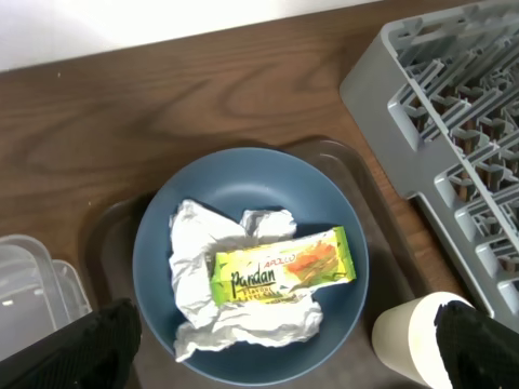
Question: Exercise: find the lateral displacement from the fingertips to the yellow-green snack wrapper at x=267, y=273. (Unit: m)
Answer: Close to 0.018 metres to the left.

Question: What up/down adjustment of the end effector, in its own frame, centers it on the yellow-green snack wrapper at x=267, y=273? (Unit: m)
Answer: Move 0.131 metres down.

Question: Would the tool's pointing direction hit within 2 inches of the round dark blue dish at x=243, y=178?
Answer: no

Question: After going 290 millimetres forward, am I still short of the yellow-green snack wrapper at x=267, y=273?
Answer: no

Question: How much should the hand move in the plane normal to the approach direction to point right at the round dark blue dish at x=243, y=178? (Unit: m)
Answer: It's 0.043 metres to the left and 0.066 metres down in the gripper's frame.

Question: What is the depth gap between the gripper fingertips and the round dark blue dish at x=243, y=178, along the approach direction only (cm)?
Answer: Roughly 24.7 centimetres.

